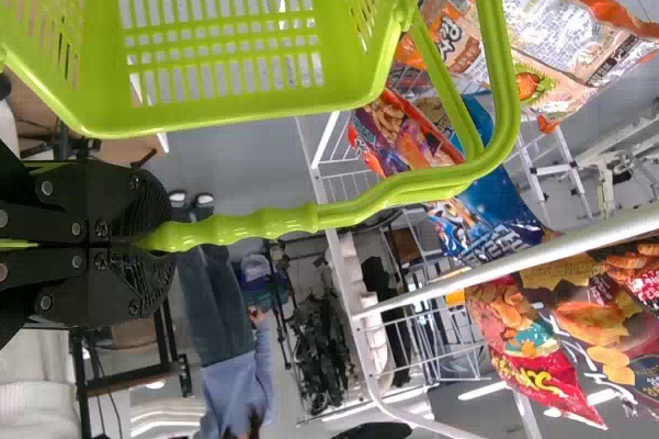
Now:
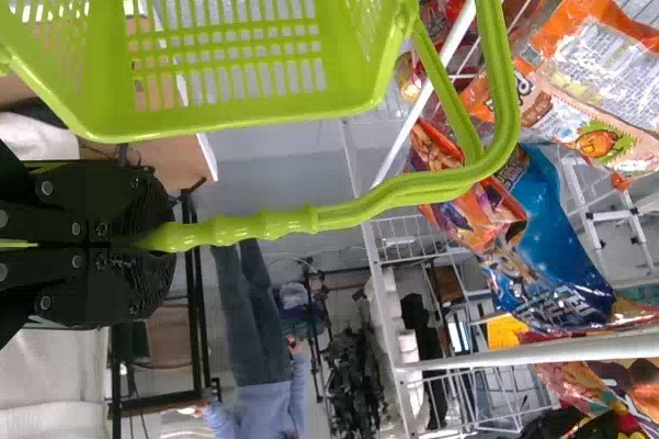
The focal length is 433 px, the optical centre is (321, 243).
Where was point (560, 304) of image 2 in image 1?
[499, 243]
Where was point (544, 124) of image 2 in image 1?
[474, 69]
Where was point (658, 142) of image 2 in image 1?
[574, 82]
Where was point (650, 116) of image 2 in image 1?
[567, 58]
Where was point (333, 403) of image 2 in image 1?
[302, 368]
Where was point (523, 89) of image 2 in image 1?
[454, 35]
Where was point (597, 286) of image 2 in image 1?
[528, 222]
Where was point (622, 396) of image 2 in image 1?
[547, 317]
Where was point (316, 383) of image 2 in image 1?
[283, 351]
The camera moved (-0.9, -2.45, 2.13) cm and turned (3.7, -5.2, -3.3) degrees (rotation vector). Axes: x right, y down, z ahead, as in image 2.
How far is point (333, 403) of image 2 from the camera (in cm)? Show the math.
In image 1: (302, 368)
Lens distortion: small
With the camera's turn undone = (302, 368) rotated by (-3.7, 5.2, 3.3) degrees = (333, 399)
Parallax in y = 399 − 403 = -4 px, too small to triangulate
Depth by eye ≈ 280.8 cm
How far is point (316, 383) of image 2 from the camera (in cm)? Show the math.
In image 1: (283, 351)
Lens distortion: small
With the camera's turn undone = (283, 351) rotated by (-3.7, 5.2, 3.3) degrees = (315, 379)
Parallax in y = 379 − 383 = -4 px, too small to triangulate
Depth by eye ≈ 307.8 cm
